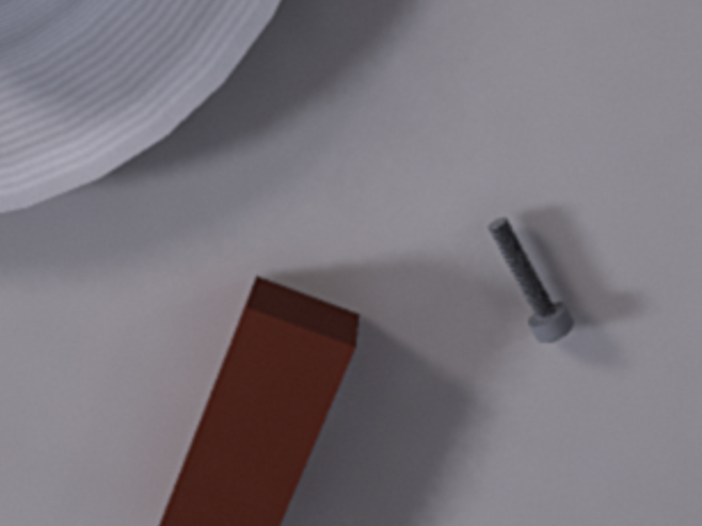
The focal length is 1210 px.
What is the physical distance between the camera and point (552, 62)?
0.26 m

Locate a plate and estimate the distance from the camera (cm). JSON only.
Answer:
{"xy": [74, 21], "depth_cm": 24.8}

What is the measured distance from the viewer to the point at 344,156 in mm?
264

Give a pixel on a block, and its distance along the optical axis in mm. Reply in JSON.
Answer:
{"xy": [252, 444], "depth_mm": 267}

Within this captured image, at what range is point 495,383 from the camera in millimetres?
281

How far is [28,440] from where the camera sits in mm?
291

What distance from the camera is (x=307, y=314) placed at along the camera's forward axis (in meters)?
0.27

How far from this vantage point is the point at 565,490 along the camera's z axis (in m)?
0.29

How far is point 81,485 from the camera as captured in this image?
29.5 cm

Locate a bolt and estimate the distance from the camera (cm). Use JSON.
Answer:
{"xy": [545, 312], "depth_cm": 26.7}

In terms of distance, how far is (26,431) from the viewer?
0.953 feet
